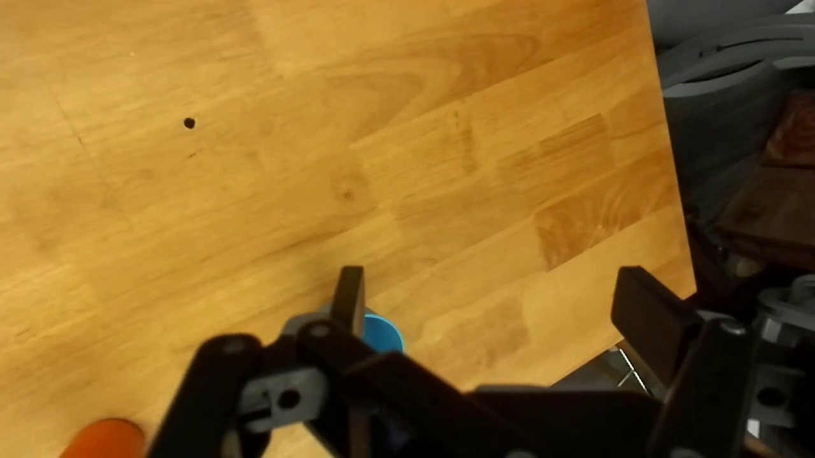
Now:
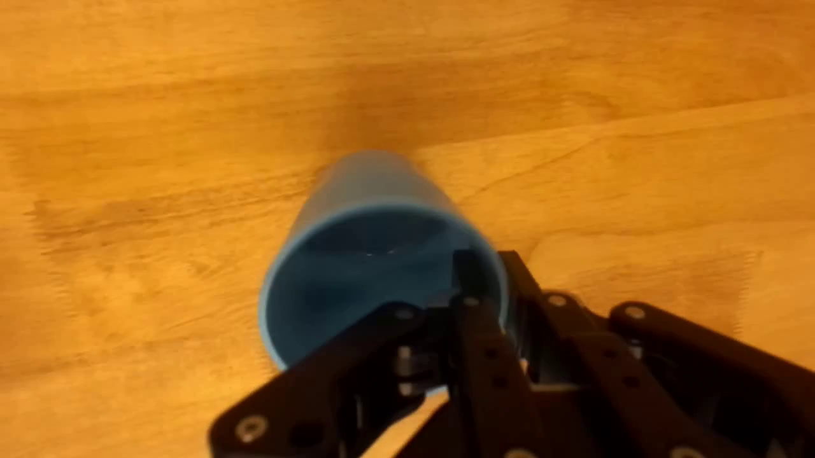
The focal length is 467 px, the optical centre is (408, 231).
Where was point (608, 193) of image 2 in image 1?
[453, 294]
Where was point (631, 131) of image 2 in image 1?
[453, 266]
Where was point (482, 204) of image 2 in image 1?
[399, 318]
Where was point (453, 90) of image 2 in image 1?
[371, 277]
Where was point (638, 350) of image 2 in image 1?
on the gripper
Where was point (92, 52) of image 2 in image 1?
[215, 318]
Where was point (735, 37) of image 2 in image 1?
[481, 216]
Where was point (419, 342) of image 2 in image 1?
on the gripper
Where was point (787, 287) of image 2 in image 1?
[548, 304]
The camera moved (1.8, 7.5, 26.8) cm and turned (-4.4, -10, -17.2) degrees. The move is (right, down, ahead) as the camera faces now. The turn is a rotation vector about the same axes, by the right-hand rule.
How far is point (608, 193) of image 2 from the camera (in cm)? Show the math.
Match in image 1: (453, 294)
Lens distortion: small
Without the rotation = (453, 294) rotated by (4.4, 10, 17.2) degrees = (520, 283)
Shift in y = 283 - 193 = 90 px
Pixels from centre = 283 - 231 = 52 px
Depth = (focal length * move down - pixels from centre * move ahead) / shift = (467 * 7.5 - 52 * 26.8) / 90 = (3502.5 - 1393.6) / 90 = 2108.9 / 90 = 23.4 cm
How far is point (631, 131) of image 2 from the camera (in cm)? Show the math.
Match in image 1: (453, 266)
Lens distortion: small
Without the rotation = (453, 266) rotated by (4.4, 10, 17.2) degrees = (528, 255)
Shift in y = 255 - 131 = 124 px
Pixels from centre = 255 - 231 = 24 px
Depth = (focal length * move down - pixels from centre * move ahead) / shift = (467 * 7.5 - 24 * 26.8) / 124 = (3502.5 - 643.2) / 124 = 2859.3 / 124 = 23.1 cm
